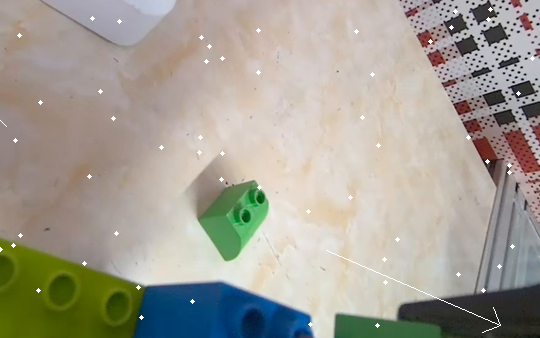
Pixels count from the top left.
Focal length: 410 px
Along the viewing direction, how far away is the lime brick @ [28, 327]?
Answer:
It's roughly 3.7 inches from the lens.
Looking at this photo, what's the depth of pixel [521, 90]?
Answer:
Around 22.1 inches.
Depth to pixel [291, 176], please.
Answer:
12.7 inches or so.
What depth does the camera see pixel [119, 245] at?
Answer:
It's about 8.5 inches away.
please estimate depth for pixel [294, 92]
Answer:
That's 13.5 inches.
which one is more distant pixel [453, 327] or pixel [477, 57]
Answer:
Pixel [477, 57] is the more distant one.
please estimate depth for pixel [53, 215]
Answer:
7.7 inches.
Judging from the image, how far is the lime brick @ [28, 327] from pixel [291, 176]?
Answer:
About 9.4 inches apart.
